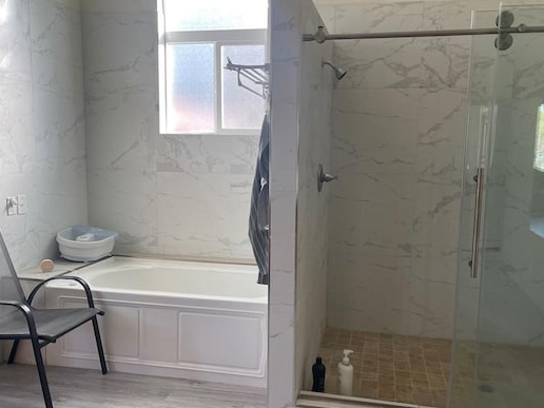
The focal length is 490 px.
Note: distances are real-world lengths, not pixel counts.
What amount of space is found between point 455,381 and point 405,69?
6.38ft

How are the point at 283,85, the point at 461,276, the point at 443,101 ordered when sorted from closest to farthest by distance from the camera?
the point at 283,85, the point at 461,276, the point at 443,101

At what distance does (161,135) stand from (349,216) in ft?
4.85

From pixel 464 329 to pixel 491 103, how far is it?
1.13 m

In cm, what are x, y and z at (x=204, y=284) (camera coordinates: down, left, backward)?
(56, 47, -344)

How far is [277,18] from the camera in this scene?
7.00 ft

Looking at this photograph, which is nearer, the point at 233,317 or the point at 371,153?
the point at 233,317

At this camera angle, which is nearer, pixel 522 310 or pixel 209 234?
pixel 522 310

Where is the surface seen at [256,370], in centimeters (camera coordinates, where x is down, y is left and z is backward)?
(91, 8, -268)

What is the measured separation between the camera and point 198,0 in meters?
3.59

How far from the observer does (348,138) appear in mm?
3337

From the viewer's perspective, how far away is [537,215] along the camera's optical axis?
2.53 meters

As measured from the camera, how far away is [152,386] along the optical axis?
270 cm

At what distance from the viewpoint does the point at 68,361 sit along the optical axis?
9.64ft

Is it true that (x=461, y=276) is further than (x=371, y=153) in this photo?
No

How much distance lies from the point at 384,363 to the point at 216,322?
1.06m

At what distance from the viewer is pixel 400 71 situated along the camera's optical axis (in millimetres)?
3216

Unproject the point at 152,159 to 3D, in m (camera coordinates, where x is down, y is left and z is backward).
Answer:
(-0.32, 0.88, -3.66)

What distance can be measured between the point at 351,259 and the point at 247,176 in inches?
37.1

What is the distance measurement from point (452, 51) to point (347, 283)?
5.52 ft

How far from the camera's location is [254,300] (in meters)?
2.67

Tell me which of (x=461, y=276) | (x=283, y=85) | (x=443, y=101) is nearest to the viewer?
(x=283, y=85)

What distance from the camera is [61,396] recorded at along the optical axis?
8.47ft
